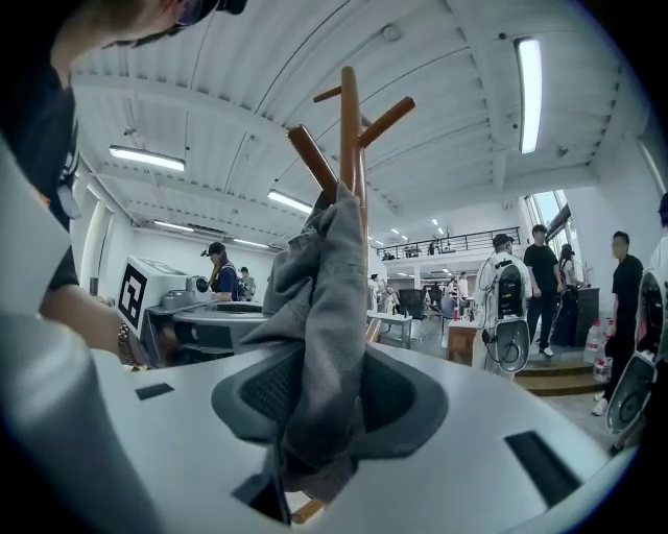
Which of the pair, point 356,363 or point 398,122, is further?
point 398,122

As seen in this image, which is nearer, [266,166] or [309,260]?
[309,260]

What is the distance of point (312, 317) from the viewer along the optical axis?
0.09 metres

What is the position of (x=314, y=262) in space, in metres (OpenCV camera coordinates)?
(-0.013, -0.001, 0.103)

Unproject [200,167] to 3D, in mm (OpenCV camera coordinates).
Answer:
(-2451, -1765, 2077)

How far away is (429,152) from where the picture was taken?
2.03 meters

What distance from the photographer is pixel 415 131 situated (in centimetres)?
169.7

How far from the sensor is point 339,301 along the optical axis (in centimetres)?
8.9

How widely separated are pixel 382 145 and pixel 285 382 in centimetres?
285.4

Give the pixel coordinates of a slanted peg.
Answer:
[312,155]

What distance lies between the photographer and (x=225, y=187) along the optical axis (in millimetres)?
2818

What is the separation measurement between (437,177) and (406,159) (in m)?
0.89

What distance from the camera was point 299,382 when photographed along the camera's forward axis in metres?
0.08

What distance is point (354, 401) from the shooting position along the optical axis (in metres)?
0.08

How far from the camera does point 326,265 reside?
0.322 feet

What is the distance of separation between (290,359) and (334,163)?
117.93 inches

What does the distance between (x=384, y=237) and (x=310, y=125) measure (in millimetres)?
3594

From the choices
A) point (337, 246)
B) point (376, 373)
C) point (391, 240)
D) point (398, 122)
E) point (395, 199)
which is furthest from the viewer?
point (391, 240)
